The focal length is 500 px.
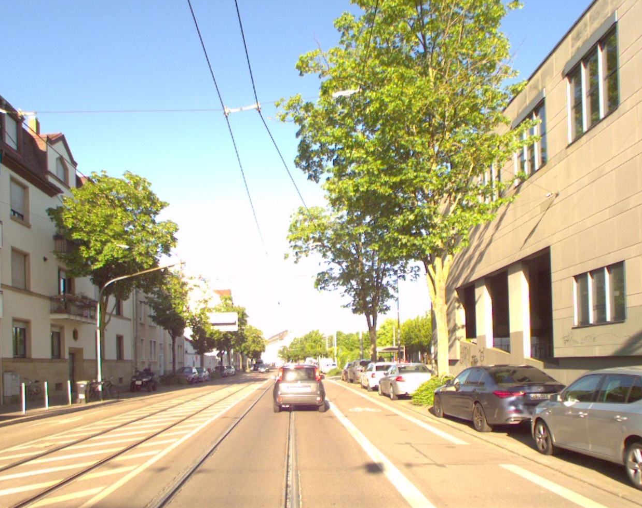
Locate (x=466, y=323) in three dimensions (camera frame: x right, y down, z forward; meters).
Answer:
(9.29, 4.54, 33.02)

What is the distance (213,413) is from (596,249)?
1254cm

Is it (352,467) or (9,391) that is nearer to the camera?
(352,467)

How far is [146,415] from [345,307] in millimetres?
17376

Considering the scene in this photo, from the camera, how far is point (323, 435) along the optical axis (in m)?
9.90

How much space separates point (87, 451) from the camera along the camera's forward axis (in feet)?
27.2

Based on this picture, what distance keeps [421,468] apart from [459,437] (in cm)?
347

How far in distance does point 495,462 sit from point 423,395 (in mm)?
8908

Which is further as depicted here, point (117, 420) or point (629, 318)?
point (629, 318)

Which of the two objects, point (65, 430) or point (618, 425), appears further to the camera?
point (65, 430)

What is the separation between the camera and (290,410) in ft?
51.1

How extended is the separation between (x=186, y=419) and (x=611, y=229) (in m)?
13.2

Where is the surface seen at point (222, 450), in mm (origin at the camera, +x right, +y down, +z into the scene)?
(-1737, 3372, 8281)

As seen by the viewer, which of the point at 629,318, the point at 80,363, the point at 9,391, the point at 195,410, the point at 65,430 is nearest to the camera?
the point at 65,430

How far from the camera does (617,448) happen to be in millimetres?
6520

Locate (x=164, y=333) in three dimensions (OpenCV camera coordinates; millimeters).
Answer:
(-15132, 7478, 47000)

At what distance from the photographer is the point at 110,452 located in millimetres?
8248

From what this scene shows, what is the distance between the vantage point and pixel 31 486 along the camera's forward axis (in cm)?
576

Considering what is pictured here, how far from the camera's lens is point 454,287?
29080 millimetres

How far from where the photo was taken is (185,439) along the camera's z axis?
9.49 m

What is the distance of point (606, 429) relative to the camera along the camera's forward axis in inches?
263

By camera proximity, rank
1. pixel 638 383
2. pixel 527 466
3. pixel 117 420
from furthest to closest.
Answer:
1. pixel 117 420
2. pixel 527 466
3. pixel 638 383

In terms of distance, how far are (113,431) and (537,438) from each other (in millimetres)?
9116
